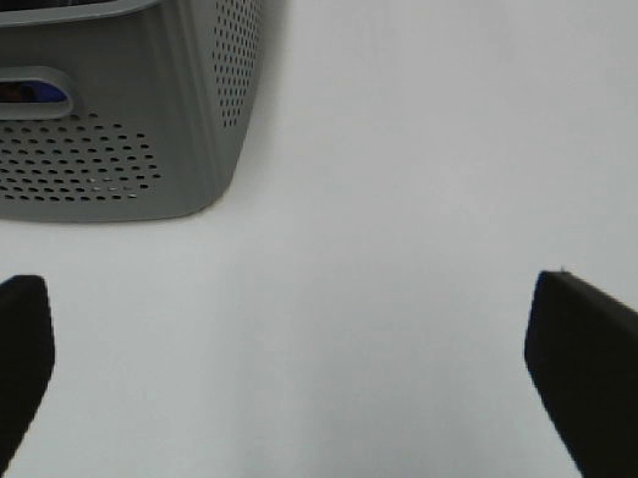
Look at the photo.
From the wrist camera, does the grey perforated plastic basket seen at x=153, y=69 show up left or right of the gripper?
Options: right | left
left
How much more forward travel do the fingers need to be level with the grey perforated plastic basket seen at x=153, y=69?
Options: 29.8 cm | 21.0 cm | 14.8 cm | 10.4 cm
21.0 cm
